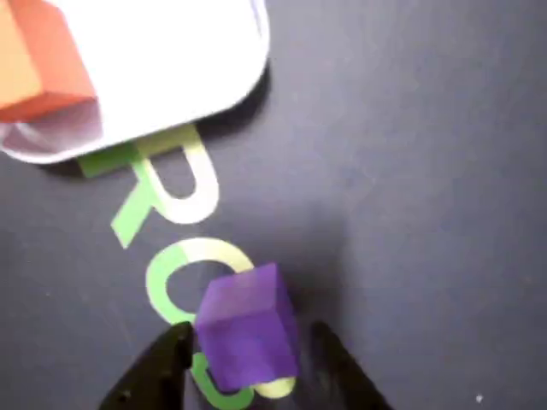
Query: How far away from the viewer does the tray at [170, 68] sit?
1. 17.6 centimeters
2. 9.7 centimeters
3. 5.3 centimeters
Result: 2
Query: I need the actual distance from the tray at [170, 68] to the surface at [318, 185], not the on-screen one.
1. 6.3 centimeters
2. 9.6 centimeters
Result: 1
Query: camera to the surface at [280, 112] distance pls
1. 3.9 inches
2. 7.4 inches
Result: 1
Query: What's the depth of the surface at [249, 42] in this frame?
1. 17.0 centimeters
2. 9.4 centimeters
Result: 2
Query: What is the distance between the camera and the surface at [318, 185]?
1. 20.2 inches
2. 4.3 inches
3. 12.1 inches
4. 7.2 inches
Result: 2
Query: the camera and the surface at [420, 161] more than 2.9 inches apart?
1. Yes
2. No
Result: 1
